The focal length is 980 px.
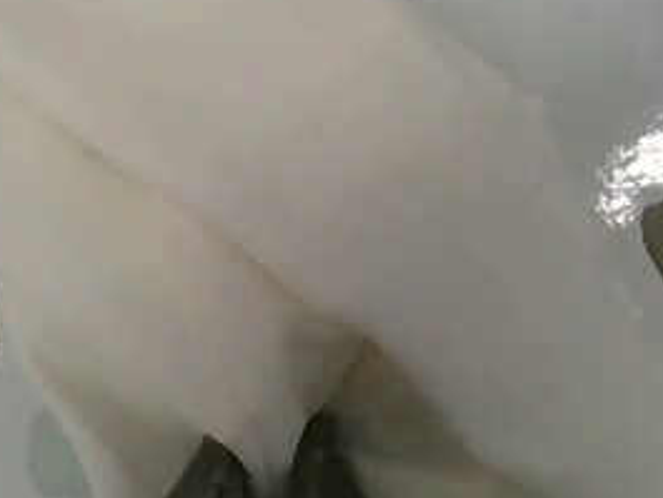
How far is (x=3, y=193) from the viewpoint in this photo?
0.143 meters

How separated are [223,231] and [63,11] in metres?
0.039

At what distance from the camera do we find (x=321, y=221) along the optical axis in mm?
145

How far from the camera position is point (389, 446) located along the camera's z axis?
15.2 centimetres

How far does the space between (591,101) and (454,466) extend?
0.060m

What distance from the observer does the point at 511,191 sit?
0.147m

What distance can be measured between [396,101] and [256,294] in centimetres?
3.5

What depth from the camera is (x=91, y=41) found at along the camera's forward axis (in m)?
0.141

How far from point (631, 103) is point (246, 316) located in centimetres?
6.7

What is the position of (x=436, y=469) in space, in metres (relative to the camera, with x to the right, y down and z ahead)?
(0.017, 0.035, 0.153)

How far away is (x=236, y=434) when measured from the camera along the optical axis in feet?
0.451

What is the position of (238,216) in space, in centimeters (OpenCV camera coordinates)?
(-1.4, -0.5, 14.4)

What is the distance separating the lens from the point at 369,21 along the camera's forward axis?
0.142 metres

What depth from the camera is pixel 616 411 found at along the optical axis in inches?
5.93

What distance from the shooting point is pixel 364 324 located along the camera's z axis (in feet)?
0.480

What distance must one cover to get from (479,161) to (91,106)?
2.26 inches

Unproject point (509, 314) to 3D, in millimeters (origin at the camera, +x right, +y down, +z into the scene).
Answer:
(27, 10, 148)

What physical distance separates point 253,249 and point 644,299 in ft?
0.203
